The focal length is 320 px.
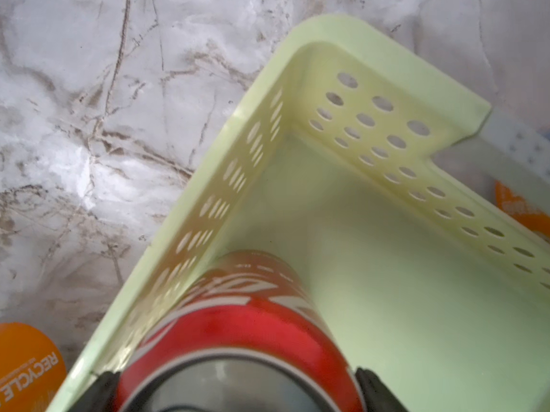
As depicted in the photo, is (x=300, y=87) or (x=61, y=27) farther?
(x=61, y=27)

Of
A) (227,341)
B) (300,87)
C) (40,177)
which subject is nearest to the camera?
(227,341)

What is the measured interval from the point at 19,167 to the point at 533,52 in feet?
0.985

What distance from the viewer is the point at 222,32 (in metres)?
0.185

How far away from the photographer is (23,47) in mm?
175

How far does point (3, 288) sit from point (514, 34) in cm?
32.3

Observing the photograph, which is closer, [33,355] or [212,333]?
[212,333]

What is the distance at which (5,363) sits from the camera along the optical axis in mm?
137

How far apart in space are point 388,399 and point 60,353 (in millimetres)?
181

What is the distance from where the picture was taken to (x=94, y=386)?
8.0 cm

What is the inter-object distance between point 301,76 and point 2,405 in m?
0.176

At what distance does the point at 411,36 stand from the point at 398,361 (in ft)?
0.556

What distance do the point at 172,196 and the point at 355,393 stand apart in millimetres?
137

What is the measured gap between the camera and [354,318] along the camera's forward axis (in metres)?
0.184

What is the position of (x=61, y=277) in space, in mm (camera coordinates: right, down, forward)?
(-125, 39, 175)

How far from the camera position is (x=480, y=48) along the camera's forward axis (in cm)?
19.6

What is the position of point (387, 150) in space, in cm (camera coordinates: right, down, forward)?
(4.7, -2.2, 14.5)

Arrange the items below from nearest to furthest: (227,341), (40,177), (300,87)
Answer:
(227,341), (300,87), (40,177)

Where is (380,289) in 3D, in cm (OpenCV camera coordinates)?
(5.6, 4.3, 18.5)

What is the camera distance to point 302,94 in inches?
5.51

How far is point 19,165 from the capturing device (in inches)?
6.85

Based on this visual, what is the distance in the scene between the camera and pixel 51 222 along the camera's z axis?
0.175 metres

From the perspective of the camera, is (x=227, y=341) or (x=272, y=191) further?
(x=272, y=191)
